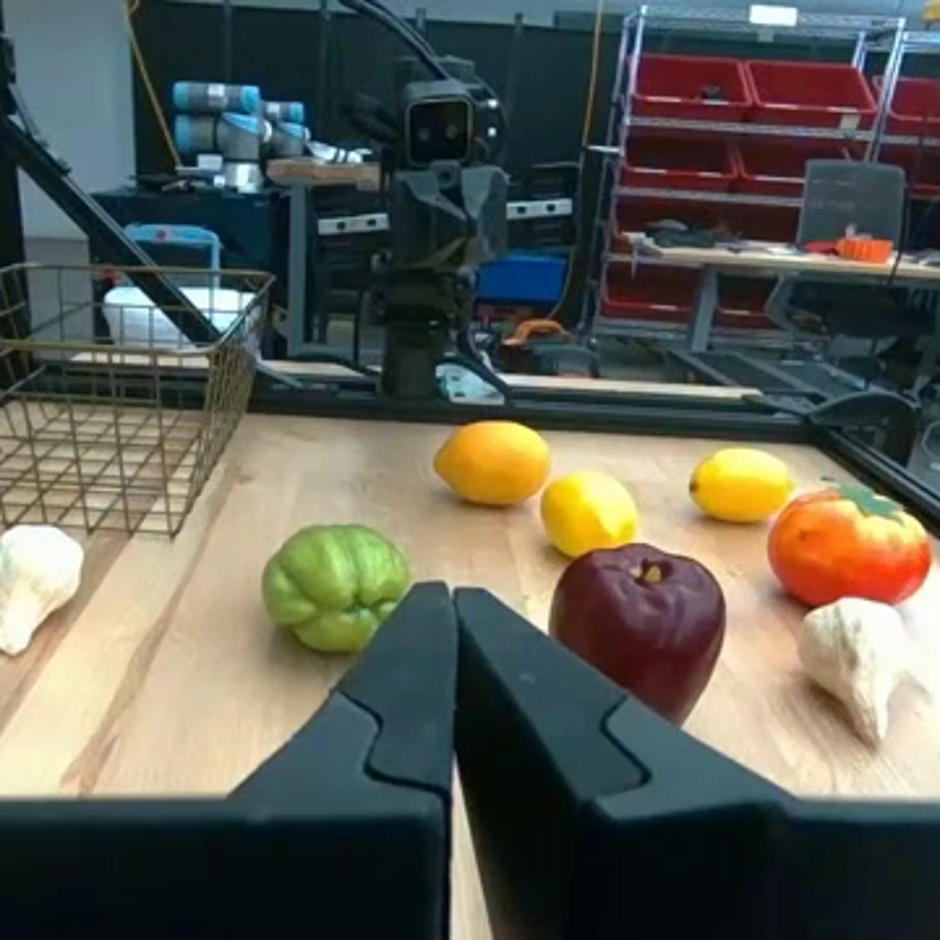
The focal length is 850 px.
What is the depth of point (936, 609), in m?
0.489
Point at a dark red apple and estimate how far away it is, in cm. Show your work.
Location: (641, 599)
Endpoints: (571, 566), (714, 661)
Apparent size = √((714 - 571)² + (661 - 566)²) = 172 px
Physical size ≈ 6.6 cm
Distance = focal length · physical size / apparent size = 850 · 6.6 / 172 = 32.6 cm
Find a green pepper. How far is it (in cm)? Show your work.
Location: (338, 575)
Endpoints: (294, 634), (371, 532)
Apparent size = √((371 - 294)² + (634 - 532)²) = 128 px
Physical size ≈ 6.0 cm
Distance = focal length · physical size / apparent size = 850 · 6.0 / 128 = 39.8 cm
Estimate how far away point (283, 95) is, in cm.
365.8
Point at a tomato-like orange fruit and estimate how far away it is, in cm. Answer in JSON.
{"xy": [849, 544], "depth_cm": 45.2}
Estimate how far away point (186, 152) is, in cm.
253.4
